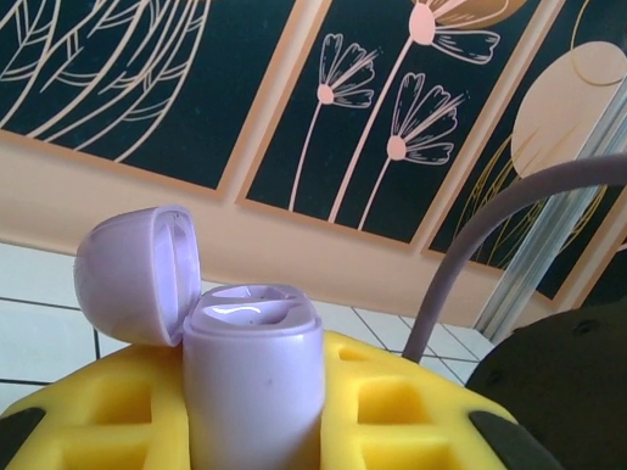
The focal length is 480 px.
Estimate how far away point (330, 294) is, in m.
0.743
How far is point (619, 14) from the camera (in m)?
0.741
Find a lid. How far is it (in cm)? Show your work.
Pixel: (136, 268)
Opposite edges: (137, 211), (137, 342)
Apparent size = 342 - 211 = 131 px
Real size ≈ 1.9 cm
Distance = focal length · real size / apparent size = 480 · 1.9 / 131 = 7.0 cm
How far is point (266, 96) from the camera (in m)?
0.596
